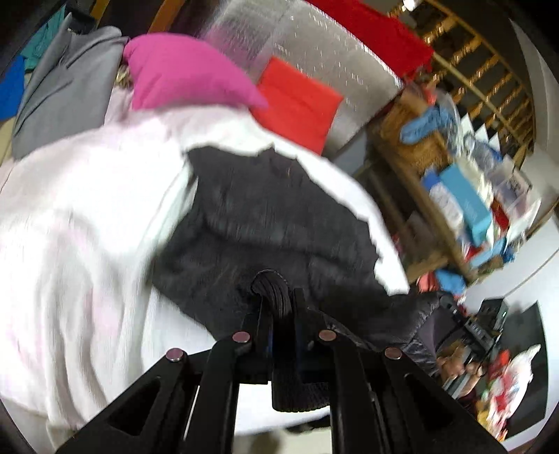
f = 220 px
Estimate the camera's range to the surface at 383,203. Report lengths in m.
1.148 metres from the camera.
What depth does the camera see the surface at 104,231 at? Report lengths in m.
Around 0.224 metres.
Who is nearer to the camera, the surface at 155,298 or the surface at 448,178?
Pretty sure it's the surface at 155,298.
